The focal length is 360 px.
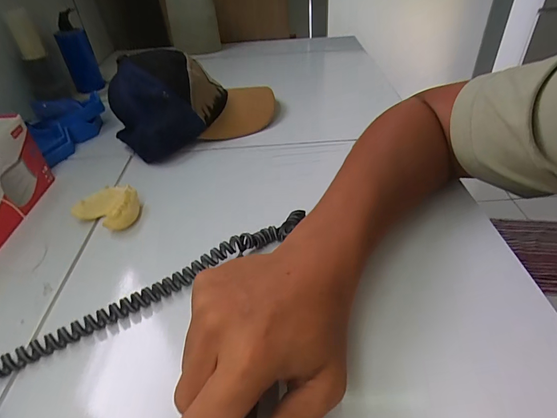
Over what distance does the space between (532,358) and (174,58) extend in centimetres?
52.7

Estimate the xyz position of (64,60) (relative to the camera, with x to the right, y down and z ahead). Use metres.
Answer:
(-0.383, -0.264, 0.640)

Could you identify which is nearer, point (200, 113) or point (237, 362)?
point (237, 362)

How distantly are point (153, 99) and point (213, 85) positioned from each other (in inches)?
3.89

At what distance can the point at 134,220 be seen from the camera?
375 millimetres

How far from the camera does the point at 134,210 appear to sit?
0.378 metres

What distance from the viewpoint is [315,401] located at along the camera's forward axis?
0.193 meters

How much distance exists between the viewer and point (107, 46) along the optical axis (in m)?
0.906

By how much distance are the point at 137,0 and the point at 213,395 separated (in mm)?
930

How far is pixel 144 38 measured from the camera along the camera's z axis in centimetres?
98.2

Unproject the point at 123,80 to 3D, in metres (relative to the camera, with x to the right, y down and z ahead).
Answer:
(-0.202, -0.168, 0.468)

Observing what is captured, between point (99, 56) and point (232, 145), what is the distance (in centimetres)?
66.9

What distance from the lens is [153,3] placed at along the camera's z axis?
2.729 ft

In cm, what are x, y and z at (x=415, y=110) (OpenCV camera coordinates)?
(14.1, -10.1, 36.8)

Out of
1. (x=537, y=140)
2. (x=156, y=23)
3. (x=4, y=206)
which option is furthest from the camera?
(x=156, y=23)

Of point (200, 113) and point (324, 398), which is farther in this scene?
point (200, 113)

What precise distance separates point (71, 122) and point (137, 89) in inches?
4.91

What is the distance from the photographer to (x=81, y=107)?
528mm

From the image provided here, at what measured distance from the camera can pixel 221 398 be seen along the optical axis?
17.6cm

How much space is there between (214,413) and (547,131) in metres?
0.297

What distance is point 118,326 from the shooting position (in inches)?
11.48

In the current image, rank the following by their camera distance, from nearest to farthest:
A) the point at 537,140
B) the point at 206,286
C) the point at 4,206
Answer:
the point at 206,286, the point at 537,140, the point at 4,206

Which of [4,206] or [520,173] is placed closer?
[520,173]
